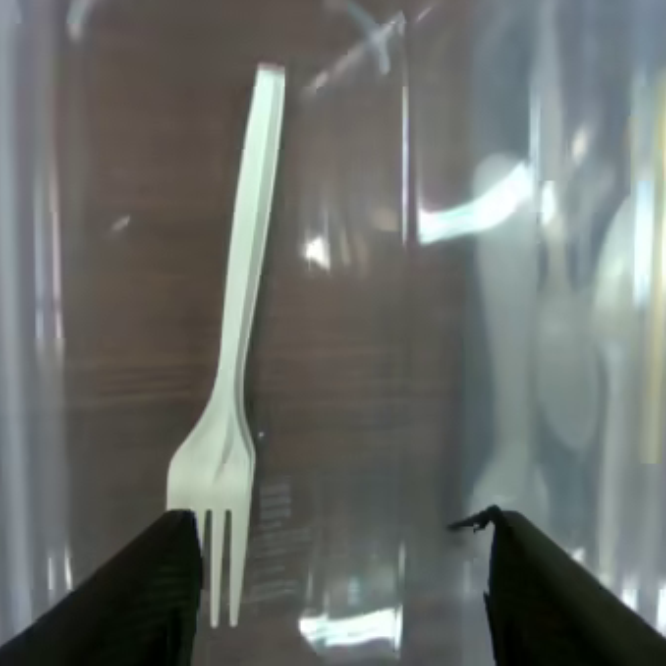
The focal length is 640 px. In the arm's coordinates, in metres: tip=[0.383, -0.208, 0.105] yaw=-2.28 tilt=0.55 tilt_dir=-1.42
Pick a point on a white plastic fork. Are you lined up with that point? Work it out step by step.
White plastic fork: pixel (215, 458)
Where the gripper would land: (210, 402)
Gap right in the picture ≈ 0.001 m
Gap up in the picture ≈ -0.018 m
Picture right, in the arm's axes = (cos(yaw), sin(yaw)) = (cos(-2.28), sin(-2.28)) = (-0.651, -0.759)
Picture up, in the arm's axes = (-sin(yaw), cos(yaw)) = (0.759, -0.651)
Move = gap right · picture right + gap up · picture up = 0.001 · (-0.651, -0.759) + (-0.018) · (0.759, -0.651) = (-0.014, 0.011) m
Target = tip + move = (0.383, -0.208) + (-0.014, 0.011) = (0.369, -0.197) m
Length of the move = √((-0.014)² + 0.011²) = 0.018 m
Lined up (within 0.02 m)? 0.018 < 0.02, so yes
